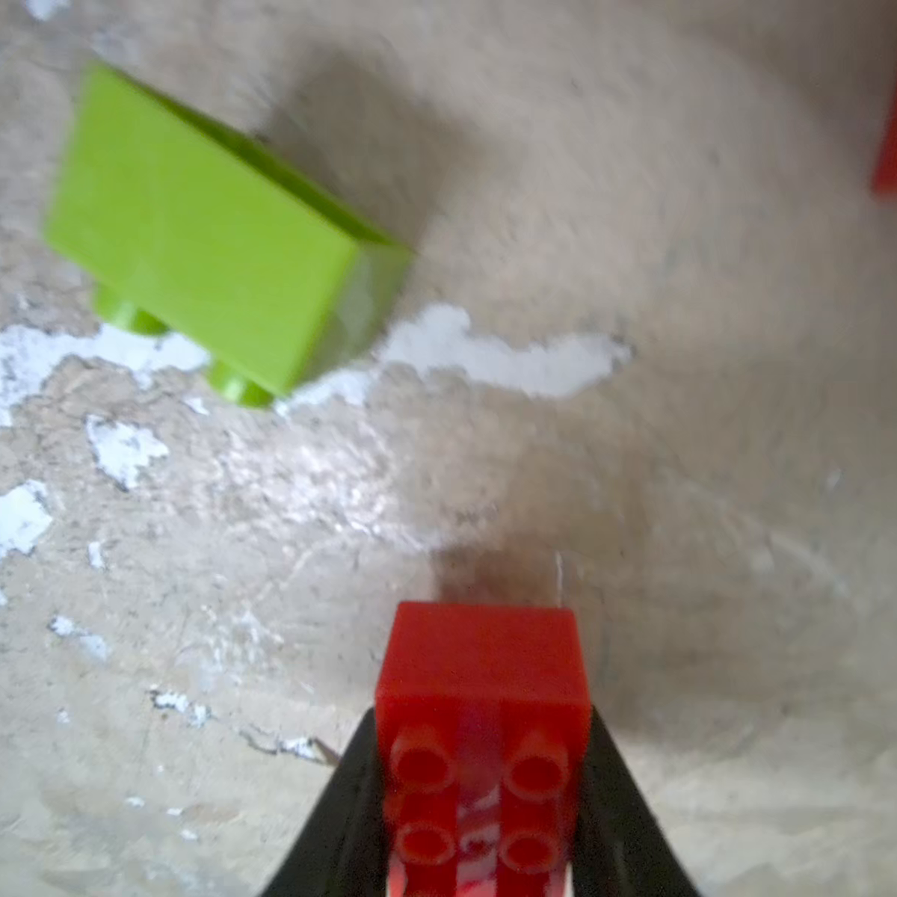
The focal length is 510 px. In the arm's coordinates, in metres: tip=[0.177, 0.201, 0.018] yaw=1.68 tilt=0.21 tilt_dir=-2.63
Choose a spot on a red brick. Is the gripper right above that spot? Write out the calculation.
Red brick: at (484, 667)
Spot straight below the gripper: (474, 734)
Offset right in the image ≈ 0.003 m
Offset up in the image ≈ 0.023 m
Image right, in the arm's axes = (cos(yaw), sin(yaw)) = (cos(1.68), sin(1.68)) = (-0.109, 0.994)
Image up, in the arm's axes = (-sin(yaw), cos(yaw)) = (-0.994, -0.109)
Move = offset right × image right + offset up × image up = 0.003 × (-0.109, 0.994) + 0.023 × (-0.994, -0.109) = (-0.023, 0.000) m
New position = tip + move = (0.177, 0.201) + (-0.023, 0.000) = (0.154, 0.201) m
Distance to move = √((-0.023)² + 0.000²) = 0.023 m
Lined up (within 0.02 m)? 0.023 ≥ 0.02, so no
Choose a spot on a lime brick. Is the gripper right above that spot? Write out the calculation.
Lime brick: at (215, 233)
Spot straight below the gripper: (474, 734)
Offset right in the image ≈ -0.026 m
Offset up in the image ≈ 0.080 m
Image right, in the arm's axes = (cos(yaw), sin(yaw)) = (cos(1.68), sin(1.68)) = (-0.109, 0.994)
Image up, in the arm's axes = (-sin(yaw), cos(yaw)) = (-0.994, -0.109)
Move = offset right × image right + offset up × image up = -0.026 × (-0.109, 0.994) + 0.080 × (-0.994, -0.109) = (-0.077, -0.035) m
New position = tip + move = (0.177, 0.201) + (-0.077, -0.035) = (0.100, 0.166) m
Distance to move = √((-0.077)² + (-0.035)²) = 0.085 m
Lined up (within 0.02 m)? 0.085 ≥ 0.02, so no
